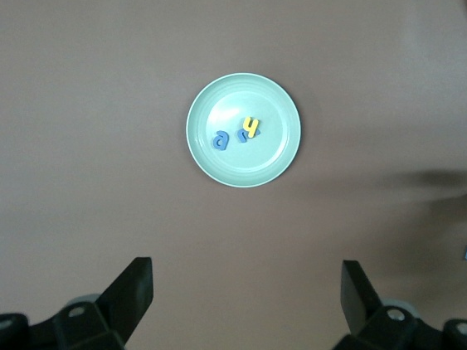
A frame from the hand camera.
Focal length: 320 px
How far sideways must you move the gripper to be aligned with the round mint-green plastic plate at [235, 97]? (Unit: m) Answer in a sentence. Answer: The lateral move that lines the hand up with the round mint-green plastic plate is 0.049 meters left.
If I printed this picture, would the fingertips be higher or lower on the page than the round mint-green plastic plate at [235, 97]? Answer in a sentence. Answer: In the picture, the fingertips appear lower than the round mint-green plastic plate at [235, 97].
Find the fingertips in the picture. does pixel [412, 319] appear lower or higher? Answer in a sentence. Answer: Pixel [412, 319] is lower in the picture.
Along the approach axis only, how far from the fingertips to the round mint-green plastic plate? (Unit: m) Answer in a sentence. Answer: The approach depth from the fingertips to the round mint-green plastic plate is about 0.419 meters.
